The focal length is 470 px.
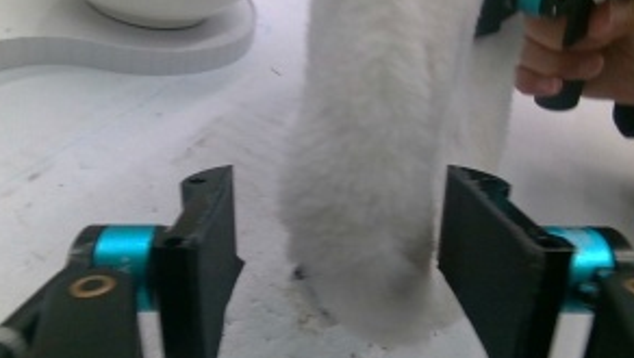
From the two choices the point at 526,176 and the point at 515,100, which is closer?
the point at 526,176

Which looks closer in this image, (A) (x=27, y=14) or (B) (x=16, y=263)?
(B) (x=16, y=263)

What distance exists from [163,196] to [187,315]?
125mm

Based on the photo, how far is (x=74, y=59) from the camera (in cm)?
24.1

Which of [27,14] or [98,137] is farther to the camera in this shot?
[27,14]

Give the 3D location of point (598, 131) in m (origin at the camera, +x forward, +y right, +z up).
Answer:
(0.406, 0.236, 0.040)

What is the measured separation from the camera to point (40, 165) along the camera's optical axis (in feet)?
0.610

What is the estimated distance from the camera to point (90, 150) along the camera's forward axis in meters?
0.201

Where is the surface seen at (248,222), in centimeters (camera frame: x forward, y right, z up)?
(19.9, -2.9, -1.9)

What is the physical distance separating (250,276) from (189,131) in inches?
3.58

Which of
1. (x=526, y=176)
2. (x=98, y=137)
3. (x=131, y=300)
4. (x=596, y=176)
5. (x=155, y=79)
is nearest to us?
(x=131, y=300)

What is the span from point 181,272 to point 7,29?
21.5 centimetres

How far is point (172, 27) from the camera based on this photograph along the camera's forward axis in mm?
268

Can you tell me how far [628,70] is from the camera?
0.839 ft

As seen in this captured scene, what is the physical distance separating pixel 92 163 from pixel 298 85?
146 mm

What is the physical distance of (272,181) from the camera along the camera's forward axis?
225 mm

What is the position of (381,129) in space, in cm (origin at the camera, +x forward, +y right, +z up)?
(11.9, 1.6, 1.2)

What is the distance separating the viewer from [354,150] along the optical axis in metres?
0.120

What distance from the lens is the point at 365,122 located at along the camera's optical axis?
0.391 feet

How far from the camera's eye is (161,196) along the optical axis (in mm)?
194

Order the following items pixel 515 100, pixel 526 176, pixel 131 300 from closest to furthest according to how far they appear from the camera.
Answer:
1. pixel 131 300
2. pixel 526 176
3. pixel 515 100

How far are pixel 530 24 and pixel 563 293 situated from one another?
7.58 inches

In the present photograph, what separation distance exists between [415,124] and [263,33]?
254mm
